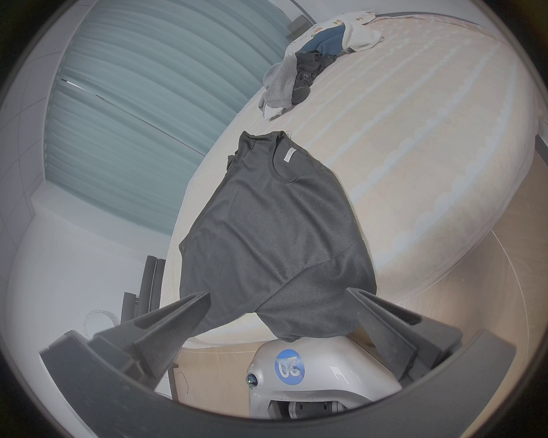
Q: I want the depth gap: how far behind the spot at (401, 241) is the spot at (265, 225)?
A: about 5.7 in
Q: What is the distance between the camera and the spot at (243, 300)?
A: about 8.8 in
Q: Of the spot at (357, 157) and the spot at (312, 330), which is a longer way from the camera?
A: the spot at (357, 157)
Q: The spot at (164, 256) and the spot at (163, 155): which is further from the camera?
A: the spot at (164, 256)
Q: distance from the spot at (357, 157) to the spot at (164, 256)?
A: about 111.3 in
